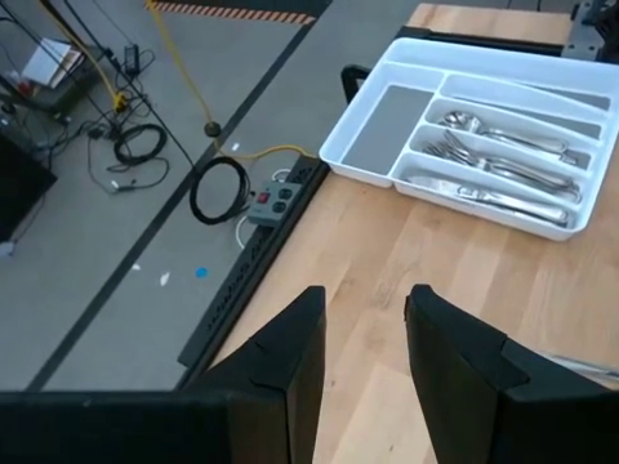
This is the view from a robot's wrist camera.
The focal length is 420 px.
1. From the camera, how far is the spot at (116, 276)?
roughly 188.7 cm
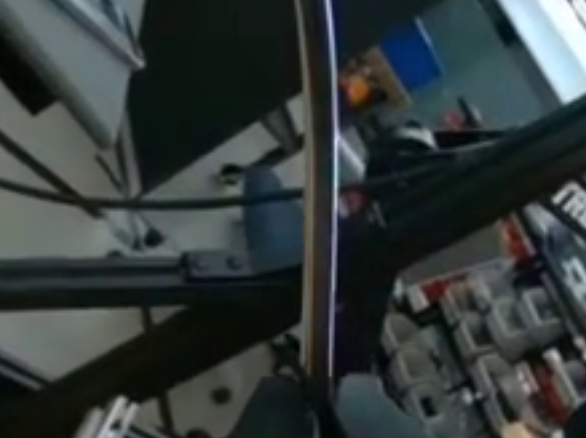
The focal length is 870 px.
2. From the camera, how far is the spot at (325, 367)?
roughly 10.5 cm
